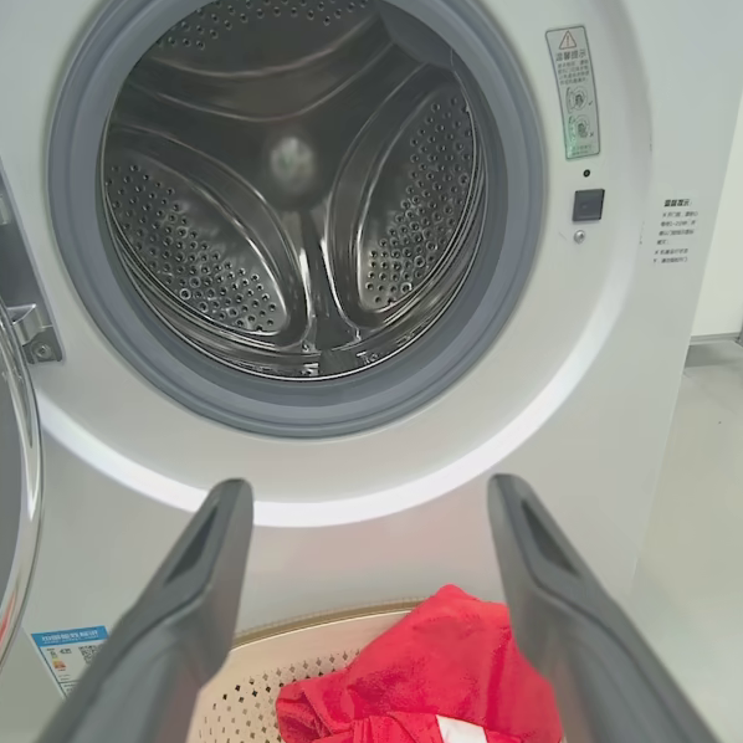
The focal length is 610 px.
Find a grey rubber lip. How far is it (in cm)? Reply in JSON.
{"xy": [307, 409], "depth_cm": 43.9}
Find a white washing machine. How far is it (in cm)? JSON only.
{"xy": [324, 177], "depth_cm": 66.1}
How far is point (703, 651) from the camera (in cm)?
60.1
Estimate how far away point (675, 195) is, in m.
0.381
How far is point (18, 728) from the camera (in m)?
0.556
